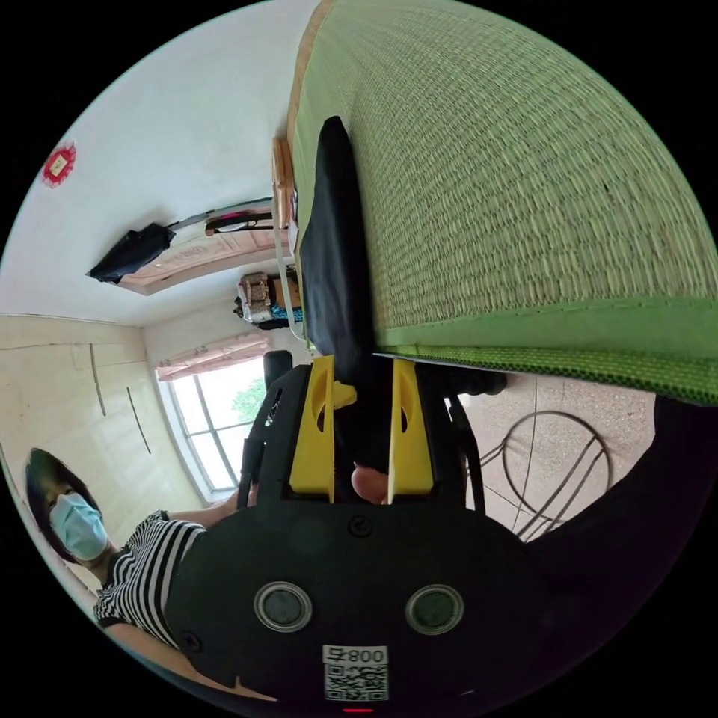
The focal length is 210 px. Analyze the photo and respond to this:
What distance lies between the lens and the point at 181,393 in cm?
391.2

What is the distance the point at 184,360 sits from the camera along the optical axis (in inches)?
142.74

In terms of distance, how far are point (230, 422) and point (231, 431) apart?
0.239m

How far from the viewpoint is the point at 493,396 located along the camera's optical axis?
98.4 centimetres

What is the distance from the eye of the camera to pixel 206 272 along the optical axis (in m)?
2.426

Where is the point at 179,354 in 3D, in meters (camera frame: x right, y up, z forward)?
(-3.977, 0.257, 3.599)

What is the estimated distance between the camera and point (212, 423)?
4229 mm

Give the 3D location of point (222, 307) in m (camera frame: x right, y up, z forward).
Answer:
(-2.863, 1.206, 3.712)

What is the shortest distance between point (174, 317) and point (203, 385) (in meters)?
1.645

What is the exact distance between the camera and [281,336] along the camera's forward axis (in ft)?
13.648

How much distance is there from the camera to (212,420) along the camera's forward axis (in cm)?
421.1

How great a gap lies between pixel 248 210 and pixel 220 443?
16.488 ft

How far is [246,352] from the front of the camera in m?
4.019

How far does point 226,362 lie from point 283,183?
402.5 cm

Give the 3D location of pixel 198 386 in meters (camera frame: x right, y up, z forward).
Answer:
(-3.705, -0.443, 3.968)

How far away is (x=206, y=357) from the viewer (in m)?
3.768
